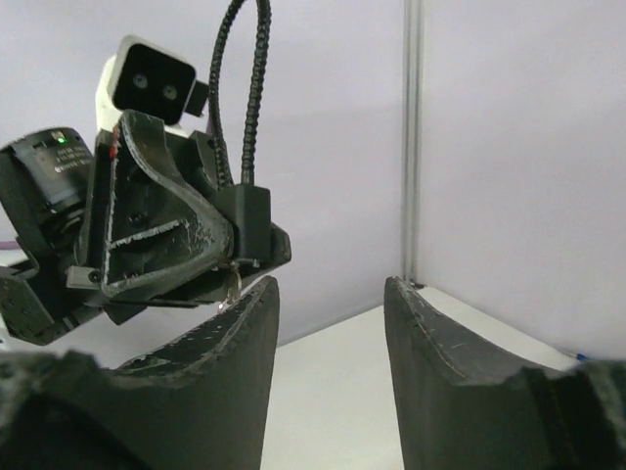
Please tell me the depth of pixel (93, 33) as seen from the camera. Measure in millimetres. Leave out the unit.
613
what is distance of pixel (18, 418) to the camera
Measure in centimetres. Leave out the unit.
3.4
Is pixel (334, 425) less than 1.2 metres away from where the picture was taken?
Yes
